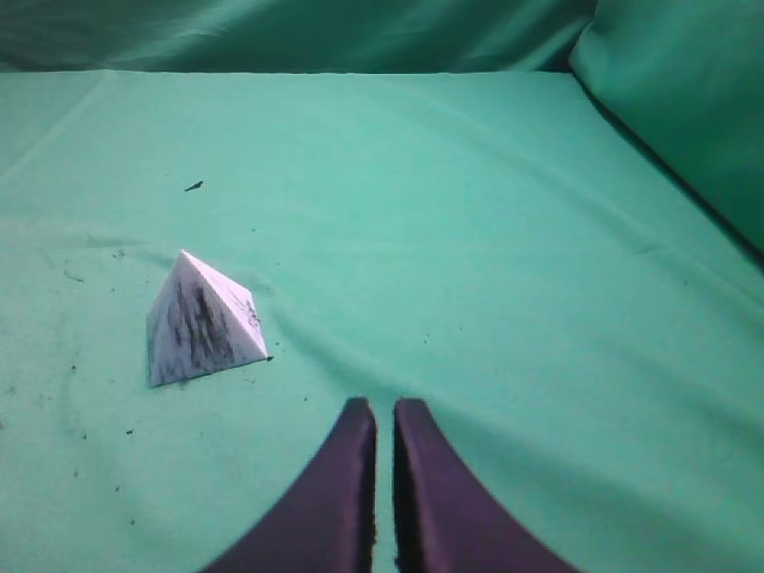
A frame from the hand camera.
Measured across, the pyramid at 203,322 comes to 5.9 centimeters.
